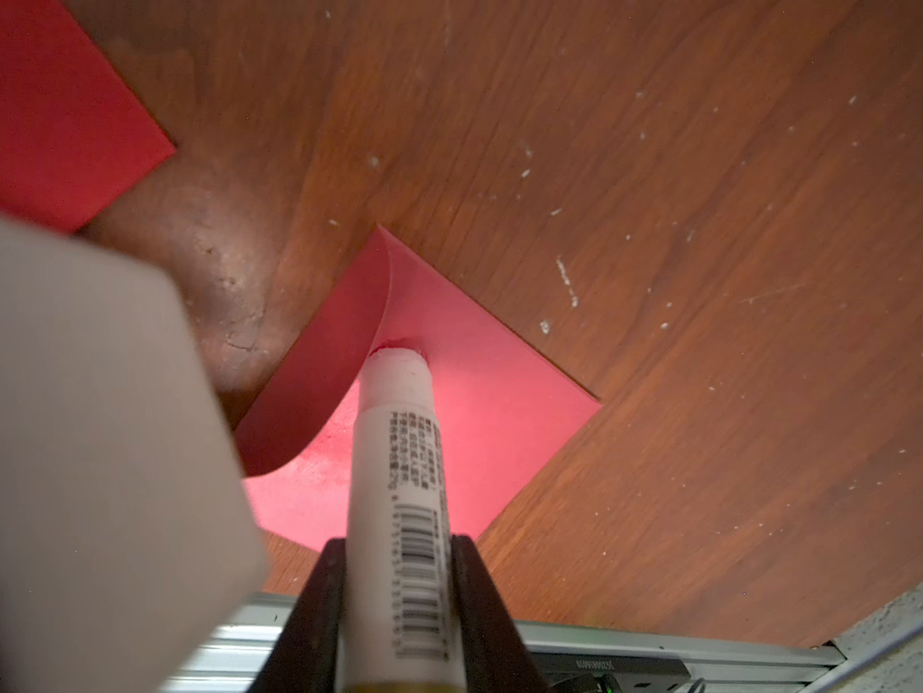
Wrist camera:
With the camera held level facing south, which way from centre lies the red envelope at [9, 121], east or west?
East.

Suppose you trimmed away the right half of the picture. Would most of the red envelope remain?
Yes.

